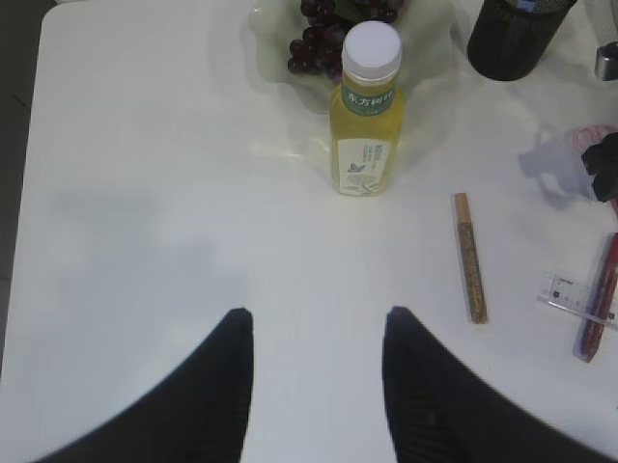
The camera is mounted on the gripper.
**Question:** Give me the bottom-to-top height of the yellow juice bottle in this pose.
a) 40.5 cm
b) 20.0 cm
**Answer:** b

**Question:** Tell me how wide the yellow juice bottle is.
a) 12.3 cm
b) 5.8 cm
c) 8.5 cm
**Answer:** b

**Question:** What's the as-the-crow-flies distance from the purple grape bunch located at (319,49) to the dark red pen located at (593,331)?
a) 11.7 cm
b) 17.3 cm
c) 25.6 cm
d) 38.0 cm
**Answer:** d

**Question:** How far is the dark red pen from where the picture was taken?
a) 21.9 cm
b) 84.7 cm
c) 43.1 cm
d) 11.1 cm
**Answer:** c

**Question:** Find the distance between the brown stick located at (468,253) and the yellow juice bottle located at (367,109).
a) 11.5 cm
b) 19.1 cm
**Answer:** b

